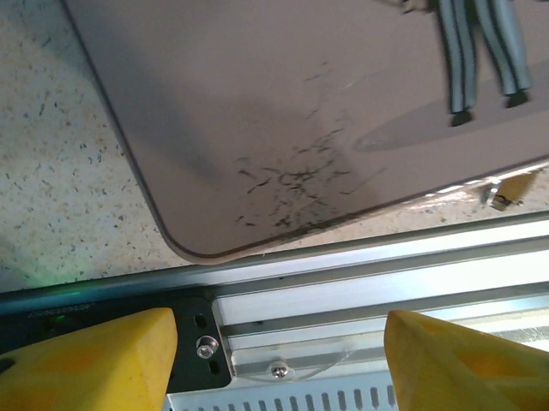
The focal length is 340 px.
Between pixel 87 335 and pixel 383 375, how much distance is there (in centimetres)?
20.1

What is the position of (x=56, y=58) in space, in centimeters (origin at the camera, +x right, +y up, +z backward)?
(-11.4, 7.7, -17.3)

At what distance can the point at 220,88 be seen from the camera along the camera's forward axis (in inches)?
3.61

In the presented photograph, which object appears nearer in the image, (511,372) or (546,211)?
(511,372)

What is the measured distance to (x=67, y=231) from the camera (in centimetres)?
20.1

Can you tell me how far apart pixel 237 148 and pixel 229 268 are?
0.395 feet

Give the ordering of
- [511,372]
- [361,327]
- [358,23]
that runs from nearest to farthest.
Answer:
[511,372] < [358,23] < [361,327]

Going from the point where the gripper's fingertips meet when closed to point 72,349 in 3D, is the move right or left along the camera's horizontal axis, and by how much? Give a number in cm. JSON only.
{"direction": "left", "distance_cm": 4.4}

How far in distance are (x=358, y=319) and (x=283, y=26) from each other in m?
0.176

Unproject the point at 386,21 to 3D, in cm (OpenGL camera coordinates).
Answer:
(2.9, 4.7, -8.5)

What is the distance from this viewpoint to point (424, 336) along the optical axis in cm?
7.2

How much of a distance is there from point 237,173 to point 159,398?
6.3 cm

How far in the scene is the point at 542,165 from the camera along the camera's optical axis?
0.095 metres

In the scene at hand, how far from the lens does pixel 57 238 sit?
203mm

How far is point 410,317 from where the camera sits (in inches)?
3.24

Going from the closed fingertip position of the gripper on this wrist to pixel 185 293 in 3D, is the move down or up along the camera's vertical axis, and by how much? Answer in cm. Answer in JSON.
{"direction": "down", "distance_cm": 2.1}

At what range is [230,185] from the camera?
10.0 centimetres

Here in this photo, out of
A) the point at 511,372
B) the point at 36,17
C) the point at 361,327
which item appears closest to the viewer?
the point at 511,372

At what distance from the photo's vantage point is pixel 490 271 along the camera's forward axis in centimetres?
19.3

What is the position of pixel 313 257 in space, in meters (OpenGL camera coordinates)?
(0.023, -0.031, -0.195)

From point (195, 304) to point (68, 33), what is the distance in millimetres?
164

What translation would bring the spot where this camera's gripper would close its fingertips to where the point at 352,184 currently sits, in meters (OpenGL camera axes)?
(0.022, 0.040, -0.005)

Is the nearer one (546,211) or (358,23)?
(358,23)

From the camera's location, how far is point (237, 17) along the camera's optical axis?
3.39 inches

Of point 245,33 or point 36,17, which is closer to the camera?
point 245,33

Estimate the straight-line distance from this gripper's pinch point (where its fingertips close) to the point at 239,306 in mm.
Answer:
123

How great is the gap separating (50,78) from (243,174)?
0.147 m
